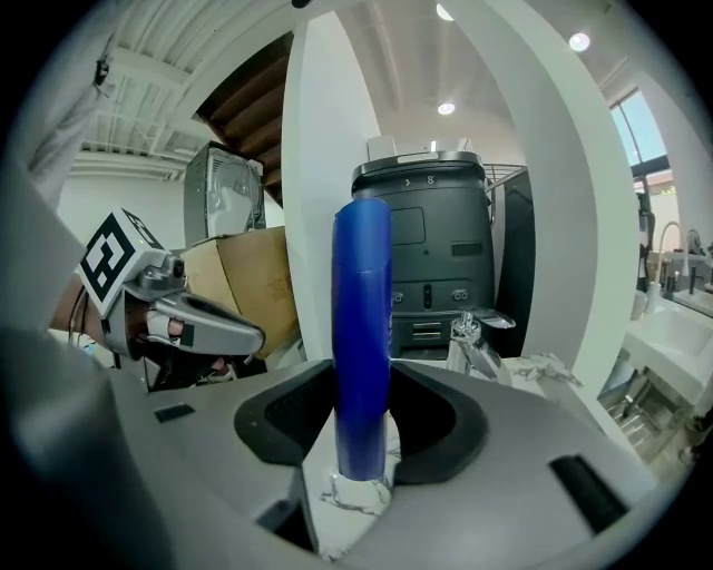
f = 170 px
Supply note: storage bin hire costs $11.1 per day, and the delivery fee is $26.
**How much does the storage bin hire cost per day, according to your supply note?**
The storage bin hire costs $11.1 per day.

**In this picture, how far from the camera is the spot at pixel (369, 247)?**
Estimated at 0.073 m.

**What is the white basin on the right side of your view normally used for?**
It is a sink, normally used for washing things with water.

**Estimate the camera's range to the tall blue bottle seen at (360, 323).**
Estimated at 0.073 m.

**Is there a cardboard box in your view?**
Yes, there is.

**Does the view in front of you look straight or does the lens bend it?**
The lens bends it strongly, with a fisheye look and dark corners.

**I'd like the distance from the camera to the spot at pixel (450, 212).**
I'd estimate 0.504 m.

